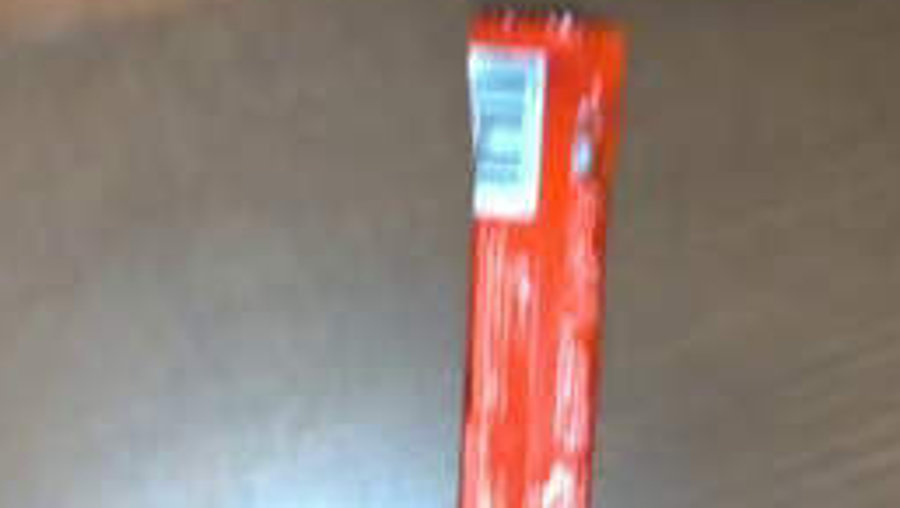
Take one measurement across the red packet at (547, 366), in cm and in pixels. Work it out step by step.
Physical size ≈ 2.7 cm
Edges: (472, 365), (598, 368)
Size in the image = √((598 - 472)² + (368 - 365)²) = 126 px
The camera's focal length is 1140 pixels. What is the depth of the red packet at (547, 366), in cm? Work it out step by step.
Distance from the camera = focal length · physical size / size in the image = 1140 · 2.7 / 126 = 24.4 cm
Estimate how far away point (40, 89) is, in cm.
23.9
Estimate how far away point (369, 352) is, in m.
0.248
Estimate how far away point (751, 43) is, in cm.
24.5
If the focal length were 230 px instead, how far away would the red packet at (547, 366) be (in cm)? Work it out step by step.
Distance from the camera = focal length · physical size / size in the image = 230 · 2.7 / 126 = 4.9 cm
